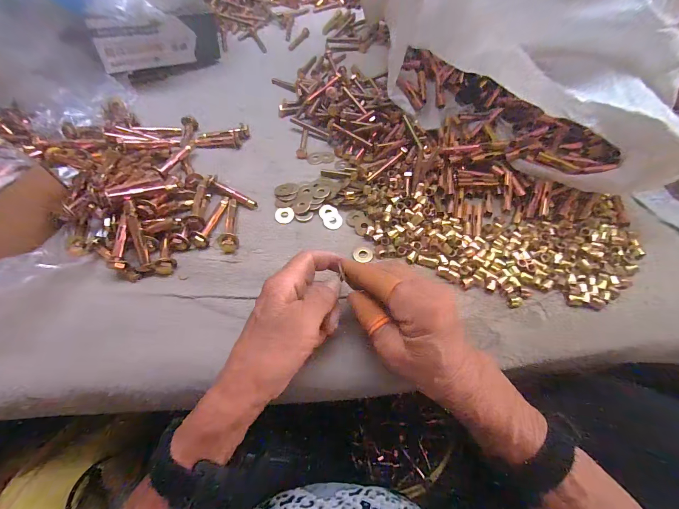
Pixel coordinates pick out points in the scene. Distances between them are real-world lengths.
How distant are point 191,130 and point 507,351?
1.450 ft

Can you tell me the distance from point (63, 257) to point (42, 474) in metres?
0.256

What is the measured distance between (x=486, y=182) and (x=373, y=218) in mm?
146

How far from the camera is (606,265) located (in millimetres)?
294

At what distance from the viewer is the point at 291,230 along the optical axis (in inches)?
12.83

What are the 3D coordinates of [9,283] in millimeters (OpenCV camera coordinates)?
(-266, 23, 239)

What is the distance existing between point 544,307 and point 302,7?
64.8 cm

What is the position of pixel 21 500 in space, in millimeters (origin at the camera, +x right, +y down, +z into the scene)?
(-337, 261, 314)

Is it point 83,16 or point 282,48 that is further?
point 282,48

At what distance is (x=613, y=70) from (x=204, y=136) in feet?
1.503

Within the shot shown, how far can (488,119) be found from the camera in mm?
383

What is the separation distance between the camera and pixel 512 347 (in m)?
0.268

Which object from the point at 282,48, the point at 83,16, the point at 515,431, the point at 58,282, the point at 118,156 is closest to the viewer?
the point at 515,431

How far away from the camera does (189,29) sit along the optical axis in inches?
16.43

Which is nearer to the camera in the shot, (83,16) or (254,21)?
(83,16)

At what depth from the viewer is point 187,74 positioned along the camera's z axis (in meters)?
0.453

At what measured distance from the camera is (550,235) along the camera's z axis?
31.5 cm

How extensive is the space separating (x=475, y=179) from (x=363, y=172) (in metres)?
0.133

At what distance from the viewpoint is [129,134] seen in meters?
0.345

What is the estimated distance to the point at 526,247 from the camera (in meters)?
0.309

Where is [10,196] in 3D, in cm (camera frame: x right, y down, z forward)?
(-28.9, -5.1, 26.0)

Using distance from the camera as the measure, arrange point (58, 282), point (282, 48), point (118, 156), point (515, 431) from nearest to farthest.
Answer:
1. point (515, 431)
2. point (58, 282)
3. point (118, 156)
4. point (282, 48)

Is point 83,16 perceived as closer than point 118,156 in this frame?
No
